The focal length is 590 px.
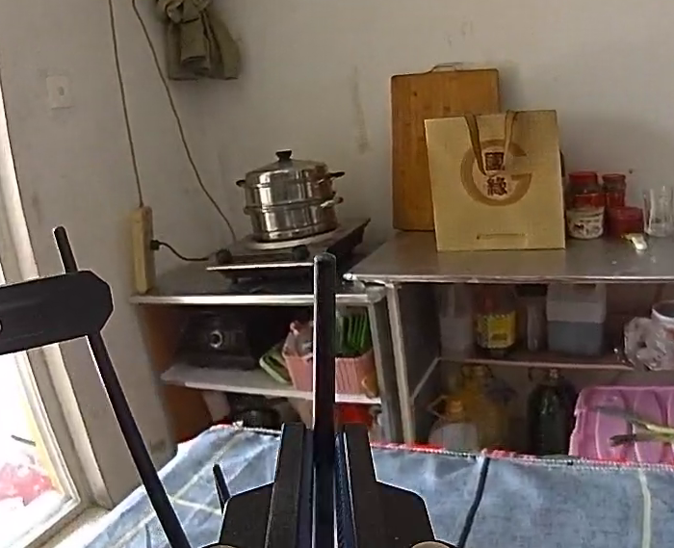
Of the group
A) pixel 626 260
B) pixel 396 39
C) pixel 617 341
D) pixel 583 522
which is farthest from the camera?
pixel 396 39

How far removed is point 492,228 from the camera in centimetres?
135.3

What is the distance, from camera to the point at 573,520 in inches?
18.92

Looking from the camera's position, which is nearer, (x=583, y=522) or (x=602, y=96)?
(x=583, y=522)

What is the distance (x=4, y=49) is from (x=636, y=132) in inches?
62.70

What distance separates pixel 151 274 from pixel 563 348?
3.722 ft

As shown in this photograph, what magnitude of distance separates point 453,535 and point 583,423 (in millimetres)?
921

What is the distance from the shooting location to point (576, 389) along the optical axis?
1.521 meters

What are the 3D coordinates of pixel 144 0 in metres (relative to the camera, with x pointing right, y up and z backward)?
(-0.564, 0.820, -1.570)

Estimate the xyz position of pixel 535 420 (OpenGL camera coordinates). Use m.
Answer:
(0.568, -0.412, -1.588)

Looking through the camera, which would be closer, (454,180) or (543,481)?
(543,481)

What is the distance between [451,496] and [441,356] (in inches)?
42.37

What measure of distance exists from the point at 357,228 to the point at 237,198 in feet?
1.699

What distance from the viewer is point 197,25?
66.62 inches

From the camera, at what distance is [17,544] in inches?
52.26

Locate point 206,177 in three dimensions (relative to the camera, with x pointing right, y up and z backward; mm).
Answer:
(-411, 306, -1833)

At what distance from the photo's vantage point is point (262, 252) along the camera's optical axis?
146.4 centimetres

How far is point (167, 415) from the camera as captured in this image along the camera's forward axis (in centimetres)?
168.7

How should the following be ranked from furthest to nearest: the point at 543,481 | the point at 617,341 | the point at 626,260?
the point at 617,341 > the point at 626,260 > the point at 543,481

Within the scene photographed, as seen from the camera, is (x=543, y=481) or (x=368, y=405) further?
(x=368, y=405)

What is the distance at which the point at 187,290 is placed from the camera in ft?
5.021

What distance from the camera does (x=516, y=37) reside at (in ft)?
4.729

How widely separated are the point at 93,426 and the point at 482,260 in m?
1.079
